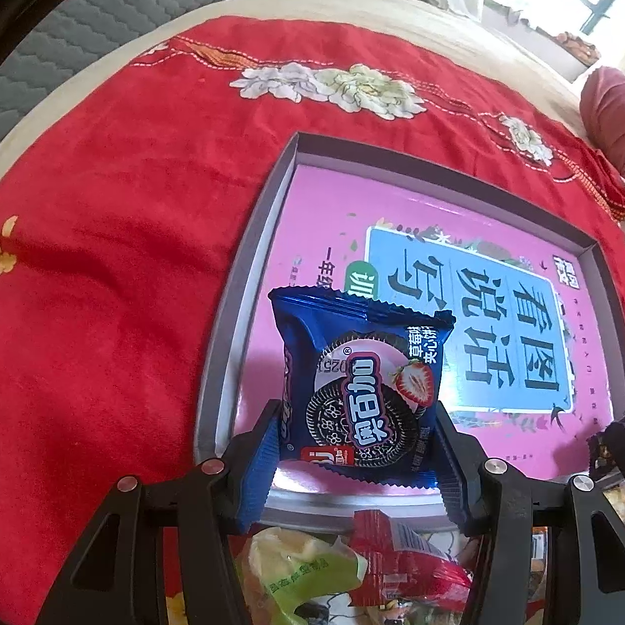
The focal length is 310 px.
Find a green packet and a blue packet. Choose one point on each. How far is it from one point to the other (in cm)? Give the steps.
Green packet: pixel (285, 569), depth ≈ 7.1 cm
Blue packet: pixel (362, 362), depth ≈ 9.4 cm
Gap across the image ≈ 6.8 cm
Depth gap = 9.4 - 7.1 = 2.3 cm
Straight-line distance = √(gap across the image² + depth gap²) = √(6.8² + 2.3²) = 7.2 cm
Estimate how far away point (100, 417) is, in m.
0.11
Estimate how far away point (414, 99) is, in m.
0.27
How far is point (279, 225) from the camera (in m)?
0.18
